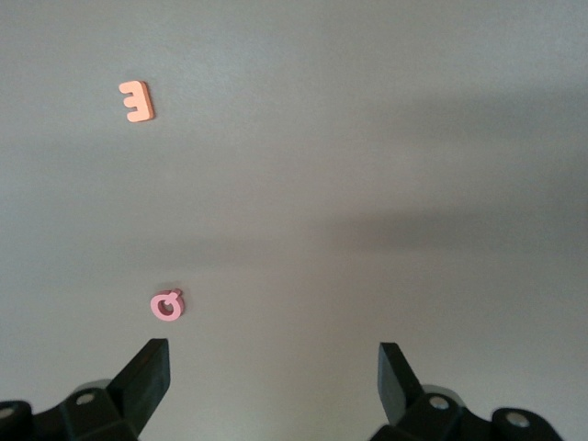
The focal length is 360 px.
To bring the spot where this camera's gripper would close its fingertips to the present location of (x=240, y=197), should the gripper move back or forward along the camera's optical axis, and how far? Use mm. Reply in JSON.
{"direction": "forward", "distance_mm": 156}

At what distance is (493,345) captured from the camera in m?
0.339

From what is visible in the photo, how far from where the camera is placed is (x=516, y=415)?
0.313ft

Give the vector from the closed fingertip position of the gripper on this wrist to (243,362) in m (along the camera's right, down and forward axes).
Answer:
(-0.048, 0.087, 0.219)

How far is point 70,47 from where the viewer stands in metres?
0.294

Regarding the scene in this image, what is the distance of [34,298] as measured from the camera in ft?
1.280

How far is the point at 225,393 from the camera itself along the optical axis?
402 mm

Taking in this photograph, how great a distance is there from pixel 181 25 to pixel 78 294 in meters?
0.292

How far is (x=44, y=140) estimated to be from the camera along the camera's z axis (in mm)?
325

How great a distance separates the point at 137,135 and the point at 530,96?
1.050 ft

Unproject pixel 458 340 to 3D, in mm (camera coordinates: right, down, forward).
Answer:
(157, 112, 342)

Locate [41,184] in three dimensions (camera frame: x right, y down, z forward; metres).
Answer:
(-0.246, -0.039, 0.341)

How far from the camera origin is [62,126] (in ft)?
1.045

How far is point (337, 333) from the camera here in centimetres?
35.6

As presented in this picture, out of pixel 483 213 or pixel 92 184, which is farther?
pixel 92 184

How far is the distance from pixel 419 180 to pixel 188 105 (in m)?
0.203

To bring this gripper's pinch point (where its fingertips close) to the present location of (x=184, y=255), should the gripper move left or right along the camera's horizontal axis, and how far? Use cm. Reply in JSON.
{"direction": "left", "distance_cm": 10.0}

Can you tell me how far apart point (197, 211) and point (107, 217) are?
0.093 meters

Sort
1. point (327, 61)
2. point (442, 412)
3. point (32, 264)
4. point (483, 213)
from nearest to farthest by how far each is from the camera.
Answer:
point (442, 412) < point (327, 61) < point (483, 213) < point (32, 264)

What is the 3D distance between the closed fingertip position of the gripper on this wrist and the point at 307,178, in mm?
176

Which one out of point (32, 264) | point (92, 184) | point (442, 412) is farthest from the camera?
point (32, 264)

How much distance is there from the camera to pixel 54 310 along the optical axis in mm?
392

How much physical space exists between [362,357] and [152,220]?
0.249m

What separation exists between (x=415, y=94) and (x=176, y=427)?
450 millimetres

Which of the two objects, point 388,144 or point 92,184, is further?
point 92,184

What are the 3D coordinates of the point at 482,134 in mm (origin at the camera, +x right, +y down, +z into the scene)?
(146, -71, 277)

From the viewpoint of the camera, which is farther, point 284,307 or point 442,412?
point 284,307
